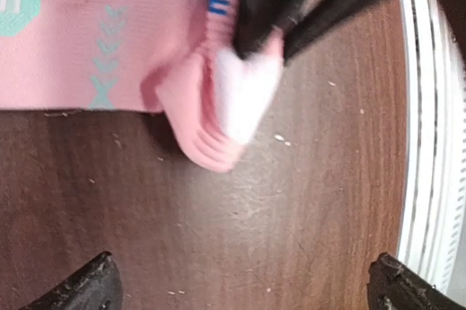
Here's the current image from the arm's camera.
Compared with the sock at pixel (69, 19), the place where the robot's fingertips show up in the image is lower.
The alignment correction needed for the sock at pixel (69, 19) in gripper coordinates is 8.1 cm left and 7.9 cm up.
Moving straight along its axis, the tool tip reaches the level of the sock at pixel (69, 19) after 6.4 cm.
